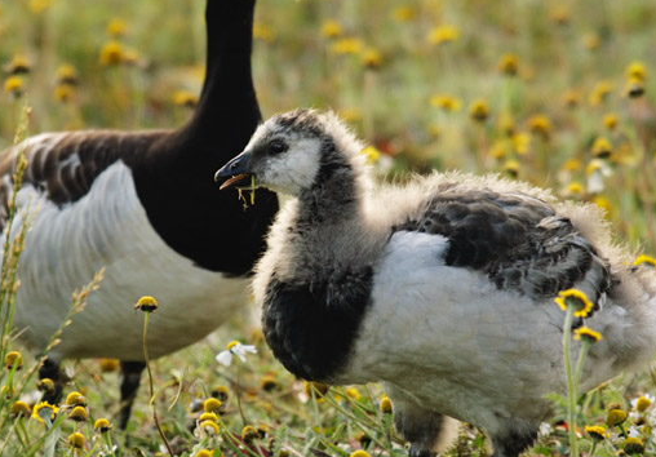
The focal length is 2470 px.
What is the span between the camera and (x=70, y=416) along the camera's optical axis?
7310 mm

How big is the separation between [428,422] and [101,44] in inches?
395

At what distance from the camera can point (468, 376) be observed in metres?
7.44

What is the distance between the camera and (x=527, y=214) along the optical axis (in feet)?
26.3

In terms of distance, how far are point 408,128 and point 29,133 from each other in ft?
7.82

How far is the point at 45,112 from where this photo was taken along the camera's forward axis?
1558cm

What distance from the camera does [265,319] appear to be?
307 inches

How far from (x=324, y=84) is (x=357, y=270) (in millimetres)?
9296

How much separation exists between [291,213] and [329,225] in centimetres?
31

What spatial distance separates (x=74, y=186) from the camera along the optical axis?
10227 mm

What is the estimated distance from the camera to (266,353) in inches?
445

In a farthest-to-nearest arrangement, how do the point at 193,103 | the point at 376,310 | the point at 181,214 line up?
the point at 193,103 → the point at 181,214 → the point at 376,310

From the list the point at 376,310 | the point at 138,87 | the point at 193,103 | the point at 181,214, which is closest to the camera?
the point at 376,310

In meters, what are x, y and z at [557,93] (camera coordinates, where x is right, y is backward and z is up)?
(1.49, -16.04, 0.88)

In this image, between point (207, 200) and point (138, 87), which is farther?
point (138, 87)

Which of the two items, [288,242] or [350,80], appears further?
[350,80]

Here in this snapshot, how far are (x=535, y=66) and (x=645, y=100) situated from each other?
2222 mm

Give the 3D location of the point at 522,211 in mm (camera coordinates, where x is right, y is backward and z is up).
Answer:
(632, -8035, 57)

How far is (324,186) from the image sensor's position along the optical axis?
26.1ft

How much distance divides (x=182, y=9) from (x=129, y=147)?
872 cm

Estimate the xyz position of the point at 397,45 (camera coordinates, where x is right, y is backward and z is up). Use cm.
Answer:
(50, -1801, 133)

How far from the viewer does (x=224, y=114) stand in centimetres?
1000

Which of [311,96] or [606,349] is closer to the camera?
[606,349]
